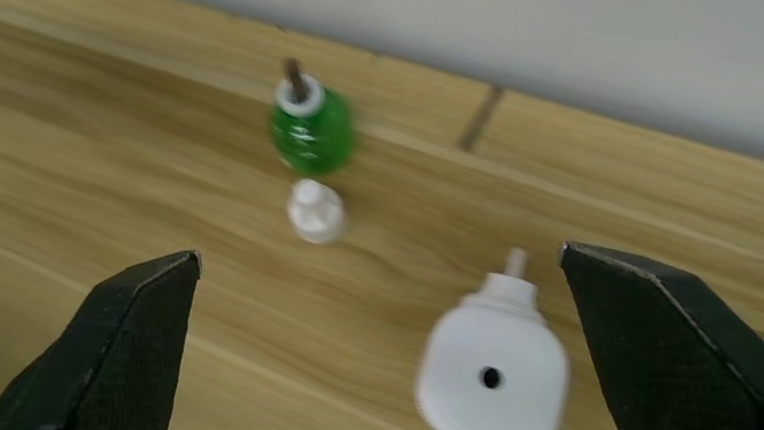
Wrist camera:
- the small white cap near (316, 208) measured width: 3 cm
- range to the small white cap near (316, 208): 26 cm
